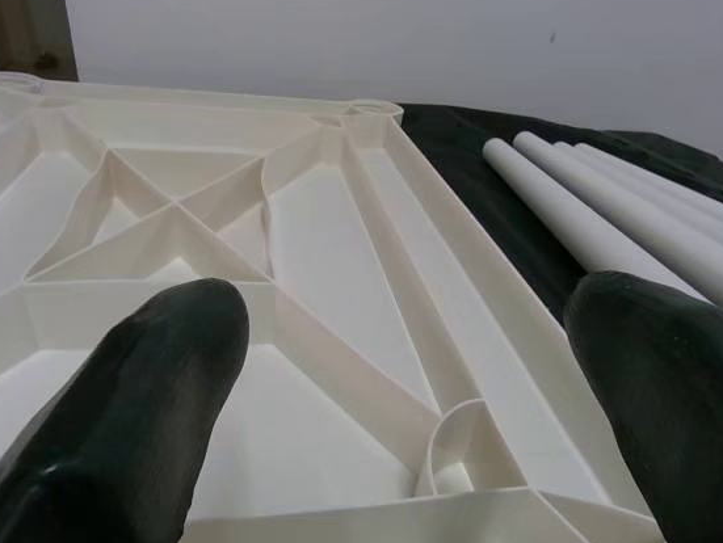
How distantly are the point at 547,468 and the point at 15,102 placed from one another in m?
0.42

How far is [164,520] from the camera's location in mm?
68

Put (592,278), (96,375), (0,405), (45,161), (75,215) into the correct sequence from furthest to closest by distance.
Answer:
(45,161)
(75,215)
(0,405)
(592,278)
(96,375)

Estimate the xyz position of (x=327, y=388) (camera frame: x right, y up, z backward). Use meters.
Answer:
(-0.013, -0.045, -0.203)

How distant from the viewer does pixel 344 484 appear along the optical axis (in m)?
0.17

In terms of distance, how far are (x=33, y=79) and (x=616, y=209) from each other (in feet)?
1.51

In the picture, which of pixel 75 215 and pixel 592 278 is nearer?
pixel 592 278

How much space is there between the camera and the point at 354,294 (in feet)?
0.85

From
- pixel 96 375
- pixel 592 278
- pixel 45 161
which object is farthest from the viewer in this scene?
pixel 45 161

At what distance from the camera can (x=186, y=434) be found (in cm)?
7.4

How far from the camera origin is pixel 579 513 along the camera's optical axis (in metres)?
0.14

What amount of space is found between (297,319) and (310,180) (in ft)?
0.59

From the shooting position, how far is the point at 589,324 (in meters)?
0.09

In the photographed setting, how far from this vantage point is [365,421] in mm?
189

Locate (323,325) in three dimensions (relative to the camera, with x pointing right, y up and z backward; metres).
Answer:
(-0.015, -0.021, -0.204)

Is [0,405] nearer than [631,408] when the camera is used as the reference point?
No

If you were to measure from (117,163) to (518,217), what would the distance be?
0.869 feet

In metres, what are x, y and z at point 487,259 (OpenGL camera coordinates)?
(0.064, 0.006, -0.269)

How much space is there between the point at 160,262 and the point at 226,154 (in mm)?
118

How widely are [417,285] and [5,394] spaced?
164 millimetres

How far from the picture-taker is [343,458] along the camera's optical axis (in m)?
0.18

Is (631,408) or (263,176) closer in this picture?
(631,408)

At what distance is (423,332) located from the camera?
8.96 inches
